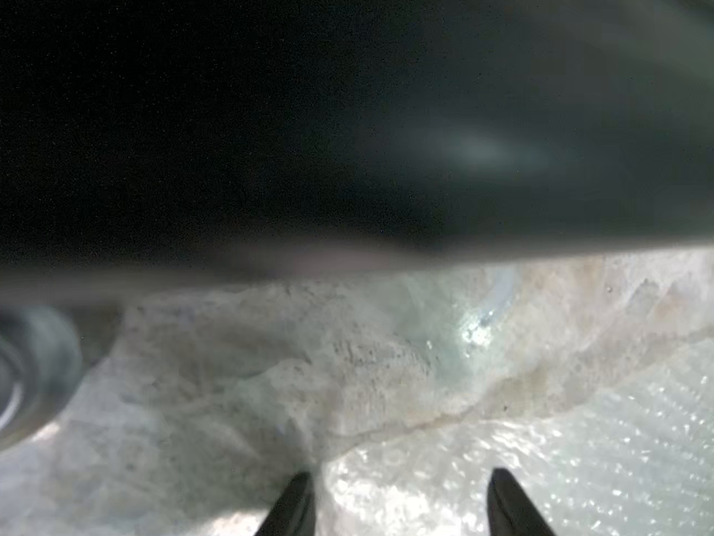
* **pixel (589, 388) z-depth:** 141 mm.
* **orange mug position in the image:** Not found.
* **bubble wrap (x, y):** (594, 448)
